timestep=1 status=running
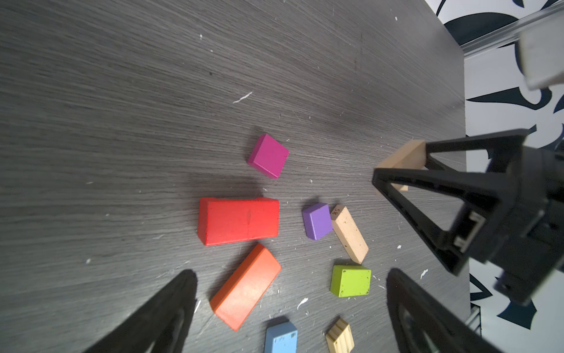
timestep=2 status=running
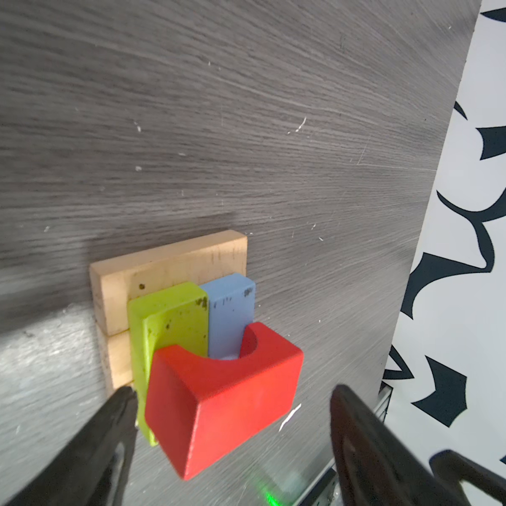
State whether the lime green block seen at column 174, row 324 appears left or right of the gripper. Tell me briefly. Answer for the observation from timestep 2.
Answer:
Left, that's it.
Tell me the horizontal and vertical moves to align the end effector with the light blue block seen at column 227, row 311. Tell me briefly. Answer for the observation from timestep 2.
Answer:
Move 0 millimeters to the left and 4 millimeters up.
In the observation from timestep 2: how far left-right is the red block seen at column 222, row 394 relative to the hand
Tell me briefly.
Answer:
It's 2 millimeters to the left.
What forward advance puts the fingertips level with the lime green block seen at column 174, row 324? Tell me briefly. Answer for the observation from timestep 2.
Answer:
Approx. 24 millimeters.
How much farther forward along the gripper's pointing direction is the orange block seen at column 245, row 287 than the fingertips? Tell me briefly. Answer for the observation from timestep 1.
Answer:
Approximately 46 millimeters.
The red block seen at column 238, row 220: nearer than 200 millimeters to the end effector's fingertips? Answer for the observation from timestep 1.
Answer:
yes
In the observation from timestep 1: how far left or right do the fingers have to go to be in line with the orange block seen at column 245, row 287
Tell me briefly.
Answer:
Roughly 36 millimeters to the left.
